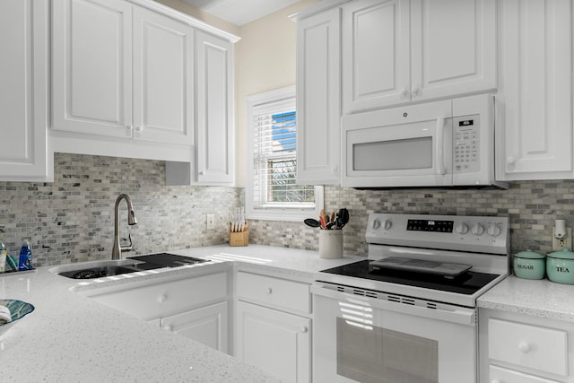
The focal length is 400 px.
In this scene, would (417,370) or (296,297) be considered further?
(296,297)

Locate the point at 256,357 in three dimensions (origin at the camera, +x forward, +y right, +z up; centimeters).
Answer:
(242, -19, -100)

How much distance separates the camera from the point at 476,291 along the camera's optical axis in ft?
5.42

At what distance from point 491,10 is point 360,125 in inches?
31.8

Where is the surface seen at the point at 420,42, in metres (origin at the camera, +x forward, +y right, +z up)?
(2.08, 0.69, 0.77)

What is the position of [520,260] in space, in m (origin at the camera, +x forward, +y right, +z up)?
(1.92, 1.12, -0.33)

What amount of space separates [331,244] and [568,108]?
142 cm

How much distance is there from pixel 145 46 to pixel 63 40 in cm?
50

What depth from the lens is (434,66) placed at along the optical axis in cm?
203

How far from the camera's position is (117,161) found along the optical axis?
2652mm

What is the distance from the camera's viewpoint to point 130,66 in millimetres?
2391

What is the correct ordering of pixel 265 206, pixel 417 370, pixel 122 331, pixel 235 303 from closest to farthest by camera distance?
pixel 122 331
pixel 417 370
pixel 235 303
pixel 265 206

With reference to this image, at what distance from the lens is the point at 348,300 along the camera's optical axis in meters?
1.93

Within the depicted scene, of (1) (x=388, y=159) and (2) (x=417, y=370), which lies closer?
(2) (x=417, y=370)

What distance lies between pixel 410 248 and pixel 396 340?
66cm

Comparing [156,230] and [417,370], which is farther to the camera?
[156,230]

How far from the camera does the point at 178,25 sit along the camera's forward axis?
8.73 ft

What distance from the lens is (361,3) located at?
231 centimetres

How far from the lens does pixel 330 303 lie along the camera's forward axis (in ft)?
6.61

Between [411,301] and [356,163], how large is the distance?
835mm

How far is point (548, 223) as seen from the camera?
197 cm

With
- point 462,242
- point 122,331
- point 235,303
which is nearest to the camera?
point 122,331

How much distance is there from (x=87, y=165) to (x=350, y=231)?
5.71ft
